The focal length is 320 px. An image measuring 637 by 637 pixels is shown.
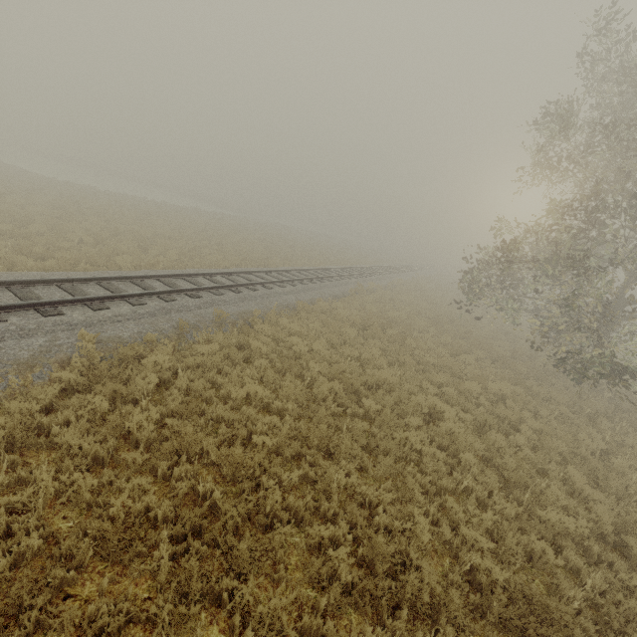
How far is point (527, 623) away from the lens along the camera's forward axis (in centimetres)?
425

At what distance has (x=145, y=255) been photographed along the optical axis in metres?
17.2

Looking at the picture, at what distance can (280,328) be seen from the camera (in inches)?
473

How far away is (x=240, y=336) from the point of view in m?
10.4

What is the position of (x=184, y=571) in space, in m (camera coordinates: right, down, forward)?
(-1.57, 2.97, 3.74)

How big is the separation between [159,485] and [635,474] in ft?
39.2

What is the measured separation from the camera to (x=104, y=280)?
10430 millimetres

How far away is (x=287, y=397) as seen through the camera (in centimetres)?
807

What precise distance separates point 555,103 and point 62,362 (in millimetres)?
18561

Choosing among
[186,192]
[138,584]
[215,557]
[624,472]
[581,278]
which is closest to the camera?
[138,584]

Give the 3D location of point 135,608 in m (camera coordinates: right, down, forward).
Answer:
(-1.99, 3.16, 3.47)

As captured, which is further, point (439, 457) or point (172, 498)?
point (439, 457)

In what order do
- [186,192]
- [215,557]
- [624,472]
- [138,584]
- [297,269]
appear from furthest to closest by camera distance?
[186,192] > [297,269] > [624,472] > [215,557] > [138,584]

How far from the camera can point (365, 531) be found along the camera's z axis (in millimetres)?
5047

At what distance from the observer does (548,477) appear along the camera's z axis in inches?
329

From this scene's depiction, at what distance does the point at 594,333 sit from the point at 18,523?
16.3 m

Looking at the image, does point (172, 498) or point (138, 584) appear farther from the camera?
point (172, 498)

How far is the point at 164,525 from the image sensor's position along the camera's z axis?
420 centimetres

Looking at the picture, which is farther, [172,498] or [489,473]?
[489,473]

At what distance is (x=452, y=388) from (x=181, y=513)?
880cm

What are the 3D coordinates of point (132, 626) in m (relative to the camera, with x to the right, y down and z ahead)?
(-2.08, 3.45, 3.56)

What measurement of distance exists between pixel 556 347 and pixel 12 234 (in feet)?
75.2

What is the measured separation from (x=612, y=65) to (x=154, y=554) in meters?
20.4
